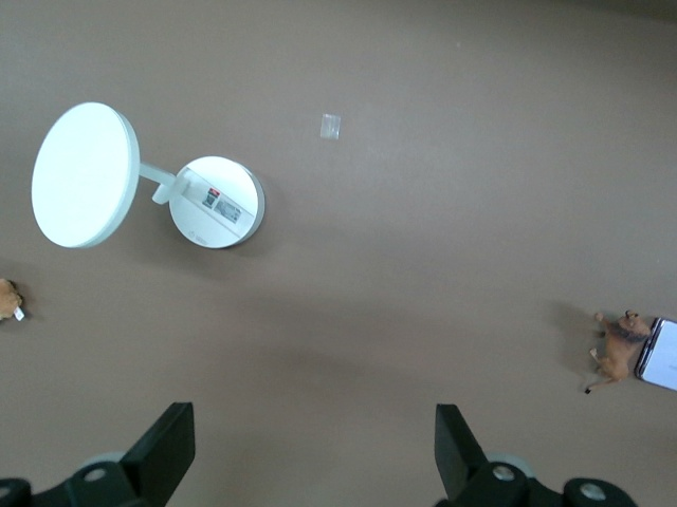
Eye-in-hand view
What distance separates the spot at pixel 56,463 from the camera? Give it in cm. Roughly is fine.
62cm.
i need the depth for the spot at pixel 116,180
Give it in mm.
309mm.
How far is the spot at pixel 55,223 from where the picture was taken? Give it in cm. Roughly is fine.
33cm.
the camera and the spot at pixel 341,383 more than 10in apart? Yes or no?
Yes.
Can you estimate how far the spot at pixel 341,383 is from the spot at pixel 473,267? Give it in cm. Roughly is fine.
24cm.
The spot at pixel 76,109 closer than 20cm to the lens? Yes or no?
No.
